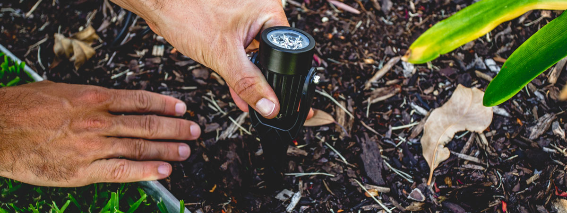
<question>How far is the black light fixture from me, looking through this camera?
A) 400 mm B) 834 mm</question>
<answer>A</answer>
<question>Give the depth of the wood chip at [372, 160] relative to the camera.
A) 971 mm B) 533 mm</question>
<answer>B</answer>
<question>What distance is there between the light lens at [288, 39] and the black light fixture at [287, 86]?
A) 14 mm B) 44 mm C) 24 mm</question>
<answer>B</answer>
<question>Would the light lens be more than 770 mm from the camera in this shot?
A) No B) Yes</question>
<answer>A</answer>
